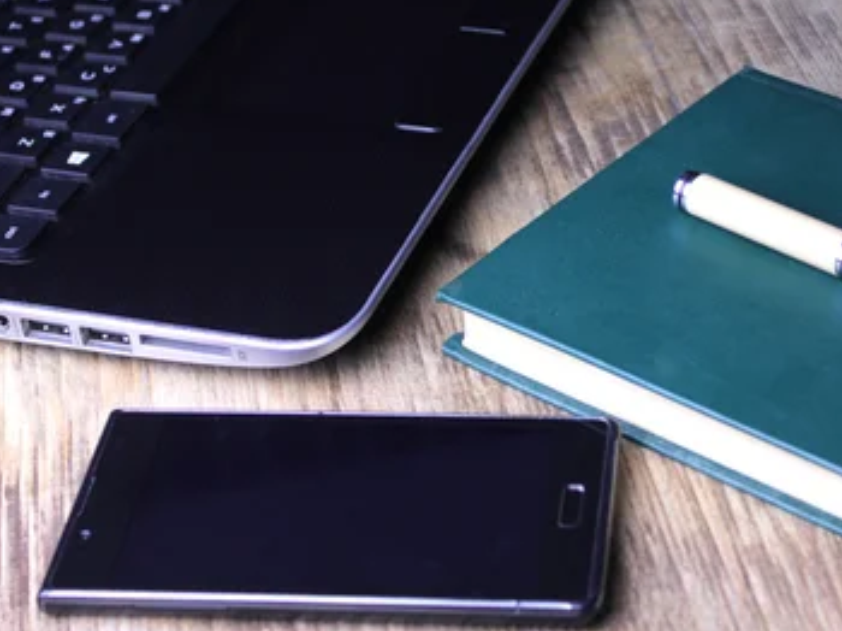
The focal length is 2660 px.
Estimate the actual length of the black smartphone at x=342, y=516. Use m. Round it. 0.14 m end to end.
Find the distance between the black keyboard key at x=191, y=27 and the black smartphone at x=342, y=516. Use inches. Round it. approx 9 in
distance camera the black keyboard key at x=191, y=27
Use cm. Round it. It's roughly 88 cm from the lens.
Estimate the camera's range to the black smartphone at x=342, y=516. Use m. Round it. The camera is 0.71 m from the black smartphone at x=342, y=516.
